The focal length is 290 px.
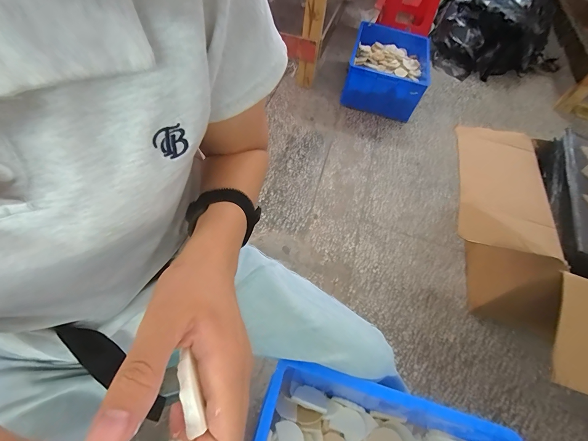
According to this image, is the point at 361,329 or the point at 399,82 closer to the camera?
the point at 361,329

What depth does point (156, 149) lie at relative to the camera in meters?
0.186

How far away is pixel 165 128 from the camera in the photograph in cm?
18.2

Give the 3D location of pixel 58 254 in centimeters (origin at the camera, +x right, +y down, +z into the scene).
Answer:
(-15.0, 2.2, 18.8)

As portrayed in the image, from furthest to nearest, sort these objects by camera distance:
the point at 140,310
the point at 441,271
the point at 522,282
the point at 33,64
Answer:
the point at 441,271
the point at 522,282
the point at 140,310
the point at 33,64

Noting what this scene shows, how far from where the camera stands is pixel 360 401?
0.555 metres

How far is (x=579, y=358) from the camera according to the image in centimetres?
64.7

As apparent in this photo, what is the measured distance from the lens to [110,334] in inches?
11.88

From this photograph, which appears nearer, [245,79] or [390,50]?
[245,79]

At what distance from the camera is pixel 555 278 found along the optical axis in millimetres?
706

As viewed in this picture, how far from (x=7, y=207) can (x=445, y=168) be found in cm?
161.0

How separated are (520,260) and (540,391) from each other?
1.473 ft

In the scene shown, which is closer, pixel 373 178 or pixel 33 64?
pixel 33 64

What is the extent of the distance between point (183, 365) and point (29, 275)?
124 millimetres

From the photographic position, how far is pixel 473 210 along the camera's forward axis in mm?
779

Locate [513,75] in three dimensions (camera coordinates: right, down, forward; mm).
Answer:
(1425, -940, 1878)

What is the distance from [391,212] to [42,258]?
1.176 metres

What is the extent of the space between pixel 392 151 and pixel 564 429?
1153mm

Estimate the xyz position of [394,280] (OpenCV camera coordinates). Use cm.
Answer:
(36.7, 21.8, 106.1)

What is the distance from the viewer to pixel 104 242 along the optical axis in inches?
7.92

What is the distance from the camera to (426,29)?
194.1 cm

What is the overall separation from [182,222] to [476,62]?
84.62 inches

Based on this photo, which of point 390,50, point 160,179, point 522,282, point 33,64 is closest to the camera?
point 33,64
